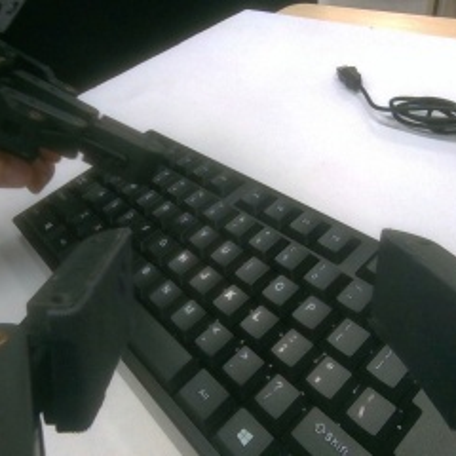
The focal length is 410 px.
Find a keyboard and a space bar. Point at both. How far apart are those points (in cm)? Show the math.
Keyboard: pixel (259, 360), depth ≈ 17.1 cm
Space bar: pixel (158, 350), depth ≈ 18.7 cm
Gap across the image ≈ 4.4 cm
Depth gap = 18.7 − 17.1 = 1.6 cm
Straight-line distance = √(gap across the image² + depth gap²) = √(4.4² + 1.6²) = 4.7 cm
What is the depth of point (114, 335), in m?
0.08
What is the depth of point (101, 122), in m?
0.22
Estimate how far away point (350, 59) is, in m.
0.40
